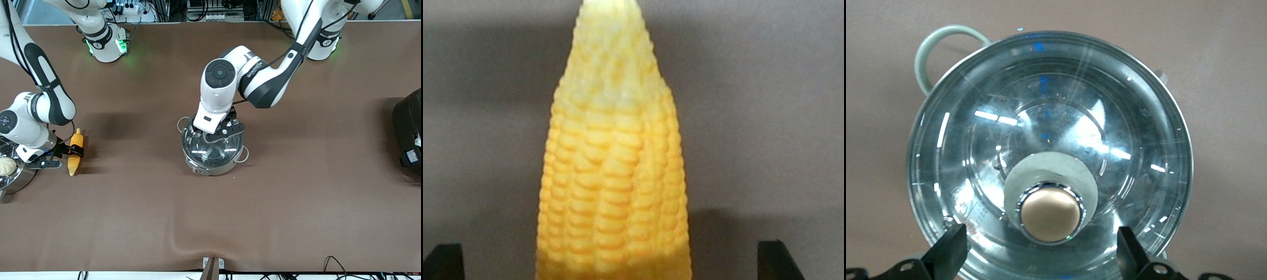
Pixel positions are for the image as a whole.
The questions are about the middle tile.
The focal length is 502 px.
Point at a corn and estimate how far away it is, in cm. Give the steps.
Pixel: (614, 183)
Edges: (542, 176), (684, 176)
Size in the image = 684 - 542 = 142 px
True size ≈ 4.0 cm
Depth = focal length * true size / size in the image = 502 * 4.0 / 142 = 14.1 cm
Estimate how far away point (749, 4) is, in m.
0.159
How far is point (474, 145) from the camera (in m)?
0.166
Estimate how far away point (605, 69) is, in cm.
13.7
